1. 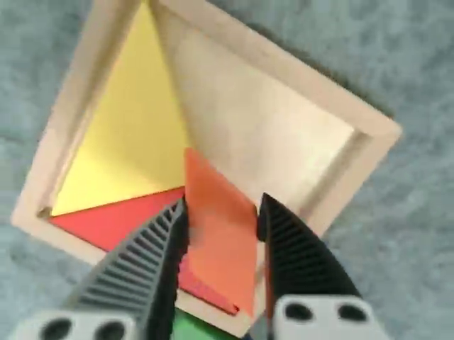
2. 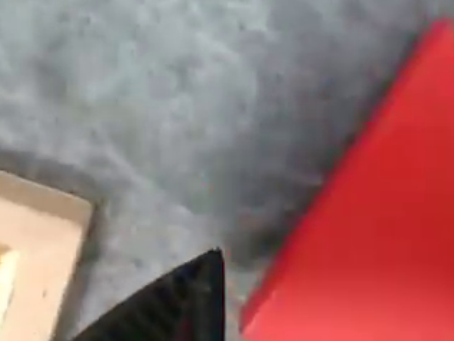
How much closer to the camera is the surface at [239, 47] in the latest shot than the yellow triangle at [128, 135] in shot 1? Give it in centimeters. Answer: 2.4 centimeters
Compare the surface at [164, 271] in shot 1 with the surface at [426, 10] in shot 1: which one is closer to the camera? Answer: the surface at [164, 271] in shot 1
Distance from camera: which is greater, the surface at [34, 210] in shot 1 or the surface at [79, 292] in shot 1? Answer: the surface at [34, 210] in shot 1
